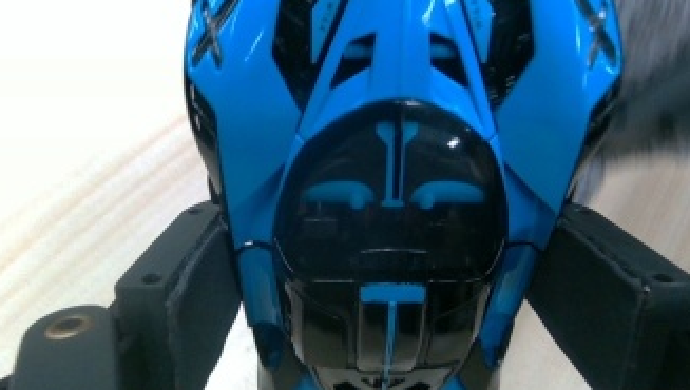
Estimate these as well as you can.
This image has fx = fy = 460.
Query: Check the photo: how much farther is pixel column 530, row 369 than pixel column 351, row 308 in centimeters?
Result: 11.4 cm
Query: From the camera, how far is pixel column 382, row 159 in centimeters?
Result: 7.0 cm
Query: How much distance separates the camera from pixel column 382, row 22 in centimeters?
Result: 6.3 cm
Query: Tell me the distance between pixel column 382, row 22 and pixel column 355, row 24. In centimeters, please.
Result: 0.4 cm
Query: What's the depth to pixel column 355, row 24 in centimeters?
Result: 6.4 cm
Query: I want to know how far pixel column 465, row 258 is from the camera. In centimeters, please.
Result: 7.5 cm
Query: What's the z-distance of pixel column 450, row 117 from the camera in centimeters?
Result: 6.7 cm
